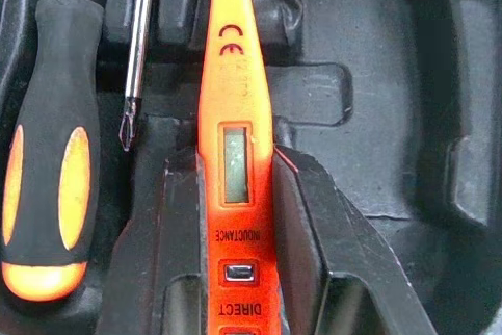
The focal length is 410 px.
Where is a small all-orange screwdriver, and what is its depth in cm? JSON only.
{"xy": [230, 148], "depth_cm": 8.7}
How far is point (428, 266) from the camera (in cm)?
10.6
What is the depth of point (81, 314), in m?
0.108
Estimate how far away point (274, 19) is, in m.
0.108
